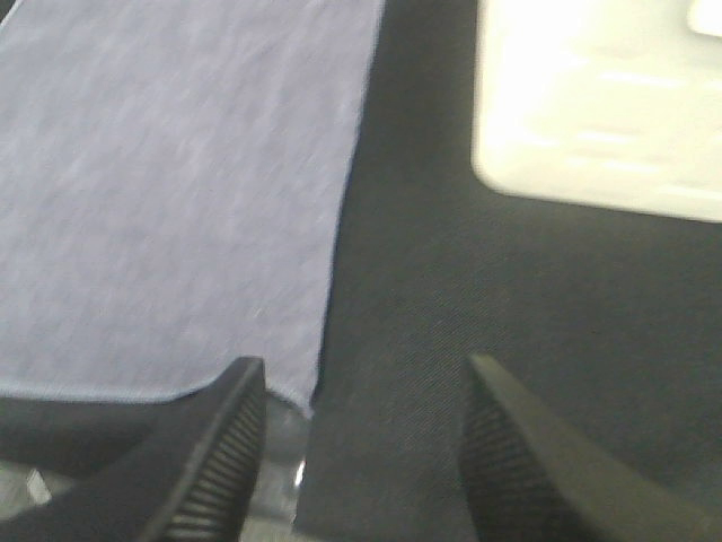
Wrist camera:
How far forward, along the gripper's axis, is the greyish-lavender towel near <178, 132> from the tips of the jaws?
0.357 m
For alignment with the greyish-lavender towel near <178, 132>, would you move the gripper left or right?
left
